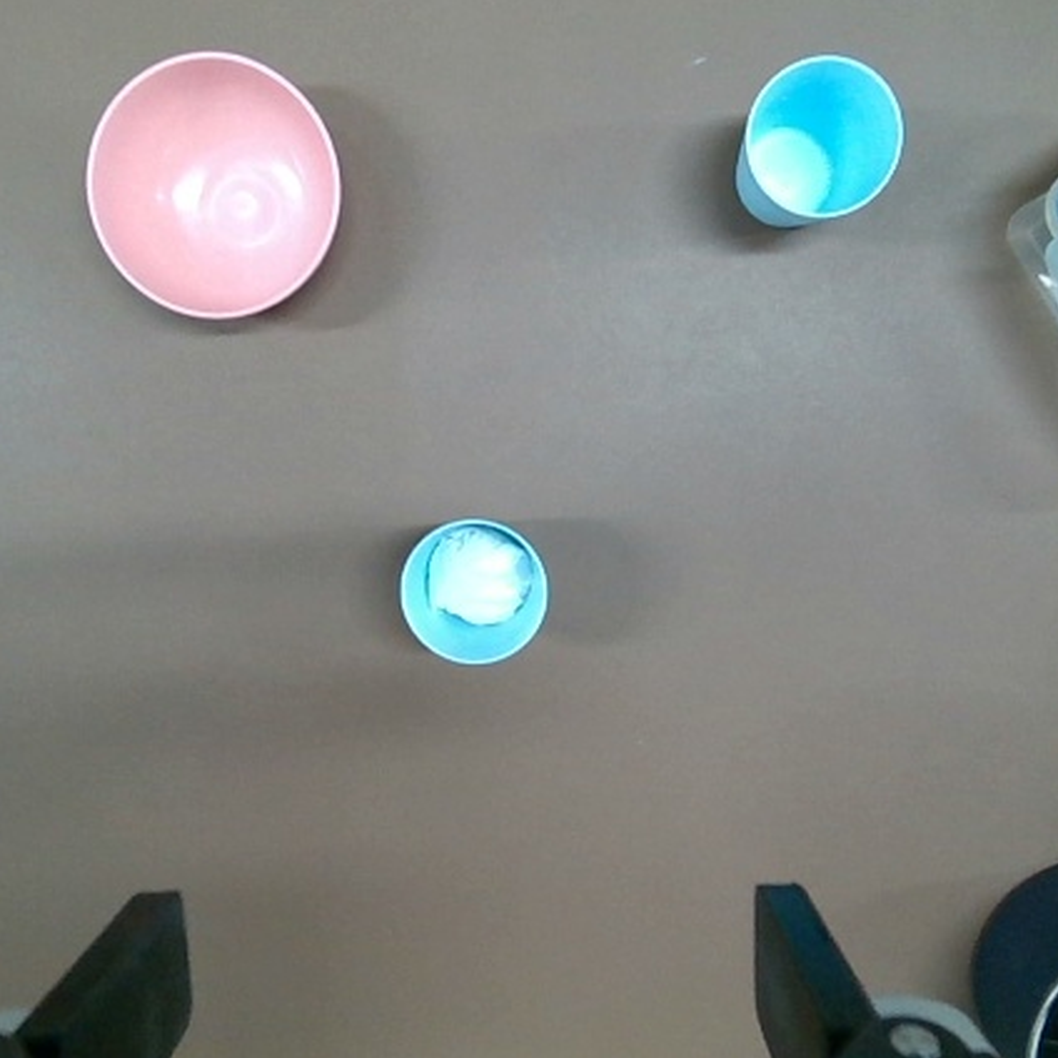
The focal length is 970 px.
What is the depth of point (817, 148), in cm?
54.4
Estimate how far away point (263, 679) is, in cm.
60.0
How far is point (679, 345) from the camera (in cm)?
56.7
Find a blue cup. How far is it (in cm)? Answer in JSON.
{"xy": [822, 143], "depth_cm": 54.0}
